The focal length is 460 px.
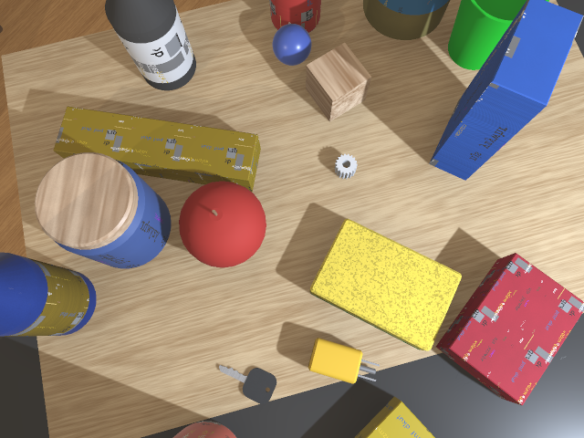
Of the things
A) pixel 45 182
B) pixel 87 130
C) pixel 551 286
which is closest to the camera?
pixel 45 182

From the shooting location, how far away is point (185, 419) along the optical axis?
1.319 feet

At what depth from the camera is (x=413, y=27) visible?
1.539 ft

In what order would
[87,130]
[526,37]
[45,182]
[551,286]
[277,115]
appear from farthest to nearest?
[277,115] → [87,130] → [551,286] → [45,182] → [526,37]

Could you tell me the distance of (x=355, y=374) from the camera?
1.260 feet

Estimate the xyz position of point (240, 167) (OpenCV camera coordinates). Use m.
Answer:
(-0.047, -0.047, 0.419)

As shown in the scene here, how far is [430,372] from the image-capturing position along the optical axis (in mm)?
408

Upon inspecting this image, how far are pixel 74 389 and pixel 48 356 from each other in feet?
0.127

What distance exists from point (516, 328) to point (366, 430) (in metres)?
0.150

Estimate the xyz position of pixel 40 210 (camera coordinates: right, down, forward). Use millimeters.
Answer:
(-188, -6, 344)

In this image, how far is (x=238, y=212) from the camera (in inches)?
14.84

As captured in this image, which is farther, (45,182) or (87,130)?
(87,130)

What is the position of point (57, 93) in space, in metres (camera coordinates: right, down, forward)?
(-0.246, -0.131, 0.481)

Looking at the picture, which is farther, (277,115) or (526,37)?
(277,115)

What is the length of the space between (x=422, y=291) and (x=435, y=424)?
4.56 inches

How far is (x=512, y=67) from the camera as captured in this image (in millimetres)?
308

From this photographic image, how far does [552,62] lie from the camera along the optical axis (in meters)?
0.308

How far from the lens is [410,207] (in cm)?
44.4

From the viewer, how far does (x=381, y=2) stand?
0.452m

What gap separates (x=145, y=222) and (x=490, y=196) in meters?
0.320

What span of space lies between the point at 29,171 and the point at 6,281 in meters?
0.183

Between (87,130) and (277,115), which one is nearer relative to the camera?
(87,130)

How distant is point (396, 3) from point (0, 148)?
1156 millimetres
